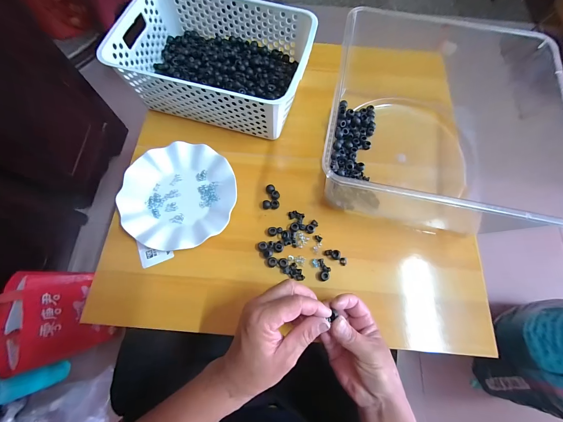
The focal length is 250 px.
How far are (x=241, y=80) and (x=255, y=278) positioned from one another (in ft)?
1.109

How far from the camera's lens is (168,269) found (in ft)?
1.265

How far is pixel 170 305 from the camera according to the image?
1.202 feet

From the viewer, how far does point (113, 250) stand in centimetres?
38.1

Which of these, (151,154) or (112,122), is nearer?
(151,154)

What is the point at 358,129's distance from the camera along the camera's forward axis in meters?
0.460

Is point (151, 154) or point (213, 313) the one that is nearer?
point (213, 313)

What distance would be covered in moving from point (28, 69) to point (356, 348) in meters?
0.981

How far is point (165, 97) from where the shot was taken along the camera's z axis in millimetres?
418

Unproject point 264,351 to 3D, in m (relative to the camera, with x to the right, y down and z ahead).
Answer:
(-0.017, 0.139, 0.245)

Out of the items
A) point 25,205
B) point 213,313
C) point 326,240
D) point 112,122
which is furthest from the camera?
point 112,122

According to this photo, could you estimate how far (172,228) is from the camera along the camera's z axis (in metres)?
0.394

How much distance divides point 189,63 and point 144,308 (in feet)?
1.421

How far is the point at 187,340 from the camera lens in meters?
0.365

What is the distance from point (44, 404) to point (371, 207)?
1.029 m

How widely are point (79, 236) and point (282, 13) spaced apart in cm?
93.6

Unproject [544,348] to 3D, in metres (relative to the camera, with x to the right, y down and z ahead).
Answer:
(0.616, 0.323, 0.580)

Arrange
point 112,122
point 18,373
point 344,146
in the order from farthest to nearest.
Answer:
point 112,122
point 18,373
point 344,146

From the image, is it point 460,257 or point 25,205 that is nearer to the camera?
point 460,257

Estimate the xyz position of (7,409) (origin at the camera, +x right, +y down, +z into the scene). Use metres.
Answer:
(-0.704, 0.510, 0.636)

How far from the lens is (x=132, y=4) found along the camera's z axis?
1.340ft

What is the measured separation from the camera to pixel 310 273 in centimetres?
38.1

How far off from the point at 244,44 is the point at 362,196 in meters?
0.371
